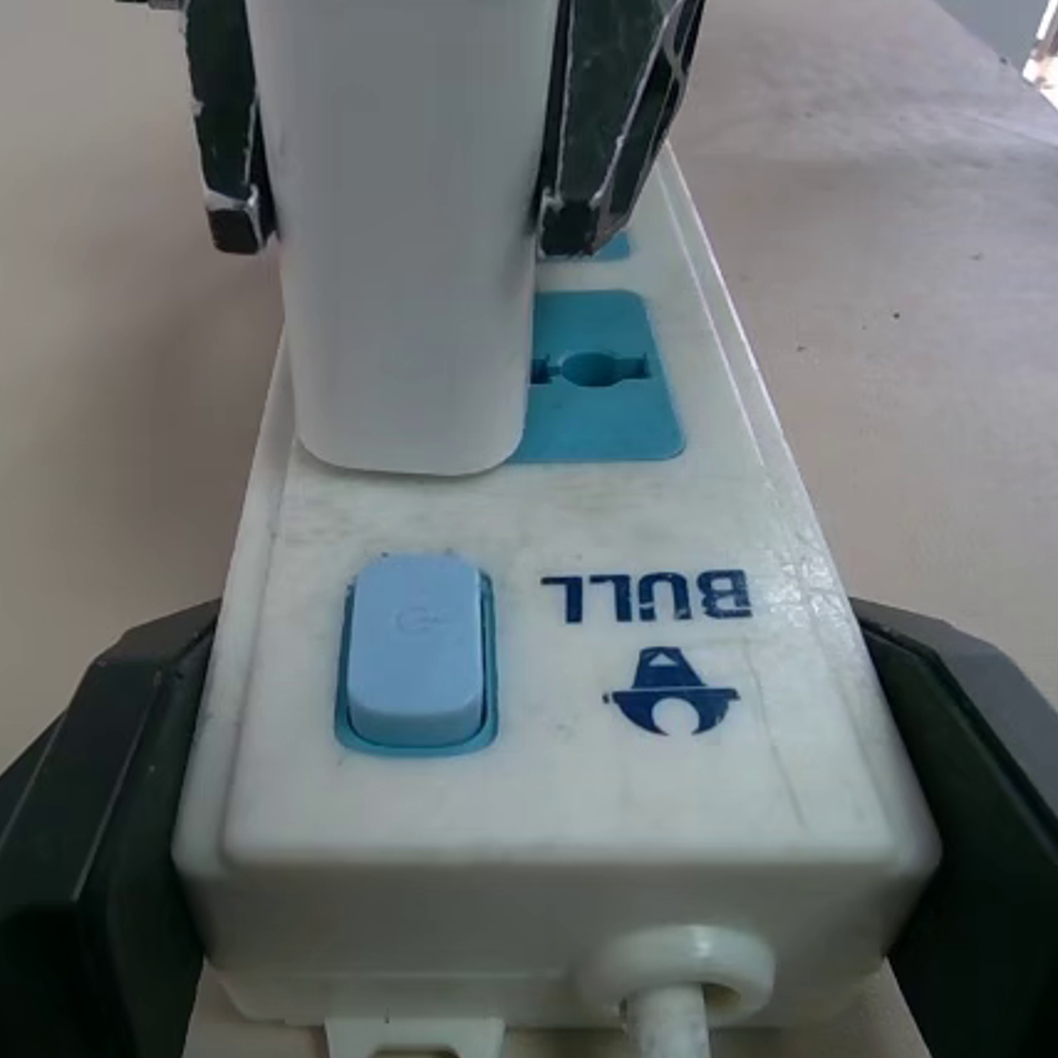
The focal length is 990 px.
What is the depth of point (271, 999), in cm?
8.7
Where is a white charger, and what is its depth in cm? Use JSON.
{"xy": [402, 214], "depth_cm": 7.9}
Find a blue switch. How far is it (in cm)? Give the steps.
Location: (412, 652)
Opposite edges: (343, 652), (491, 652)
Size in pixels = 491 − 343 = 148 px
True size ≈ 1.2 cm
Depth = focal length × true size / size in pixels = 990 × 1.2 / 148 = 8.0 cm
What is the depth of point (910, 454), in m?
0.159
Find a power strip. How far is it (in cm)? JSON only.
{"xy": [561, 744], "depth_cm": 7.9}
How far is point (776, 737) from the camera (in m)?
0.078
